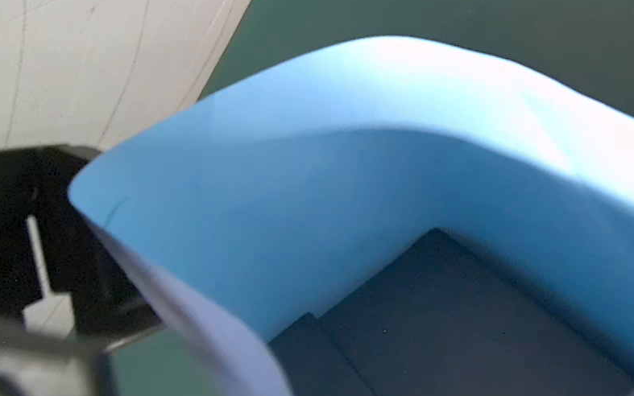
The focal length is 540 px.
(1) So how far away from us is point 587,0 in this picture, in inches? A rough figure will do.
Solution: 13 in
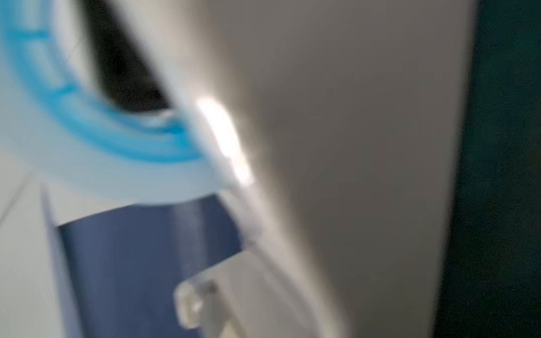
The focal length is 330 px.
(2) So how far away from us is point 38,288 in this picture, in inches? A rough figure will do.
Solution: 28 in
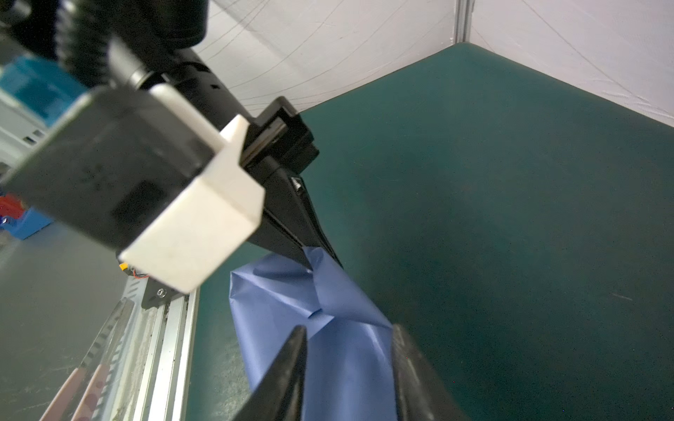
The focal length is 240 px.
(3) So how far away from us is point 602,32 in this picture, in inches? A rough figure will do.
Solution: 15 in
